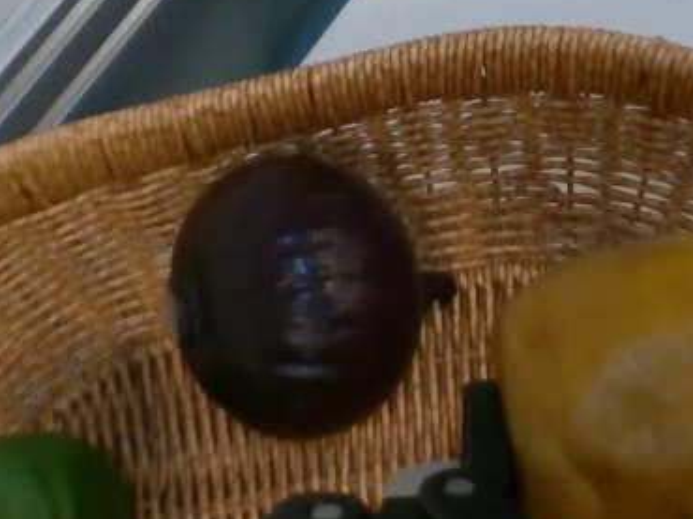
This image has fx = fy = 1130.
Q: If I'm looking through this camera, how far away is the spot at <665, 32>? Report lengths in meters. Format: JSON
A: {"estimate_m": 0.404}
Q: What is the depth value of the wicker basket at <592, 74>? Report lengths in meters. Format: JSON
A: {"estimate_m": 0.319}
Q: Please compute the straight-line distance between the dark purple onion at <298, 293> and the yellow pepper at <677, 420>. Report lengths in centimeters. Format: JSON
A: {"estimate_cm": 16.2}
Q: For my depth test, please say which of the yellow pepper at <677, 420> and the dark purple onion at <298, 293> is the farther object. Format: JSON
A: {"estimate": "dark purple onion"}
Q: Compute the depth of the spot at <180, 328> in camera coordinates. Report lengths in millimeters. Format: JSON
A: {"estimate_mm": 317}
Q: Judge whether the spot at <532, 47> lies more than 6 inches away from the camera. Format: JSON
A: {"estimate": true}
